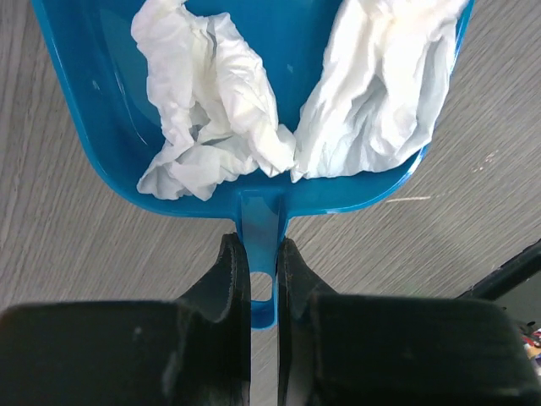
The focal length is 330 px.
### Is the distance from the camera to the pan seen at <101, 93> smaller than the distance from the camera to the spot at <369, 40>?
no

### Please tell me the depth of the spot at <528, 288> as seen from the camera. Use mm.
about 217 mm

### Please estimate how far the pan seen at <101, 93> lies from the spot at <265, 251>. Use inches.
about 3.2 in

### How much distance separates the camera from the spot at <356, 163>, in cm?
about 11.6 cm

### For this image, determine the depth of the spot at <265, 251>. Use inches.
about 5.2 in

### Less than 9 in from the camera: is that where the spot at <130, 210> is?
yes

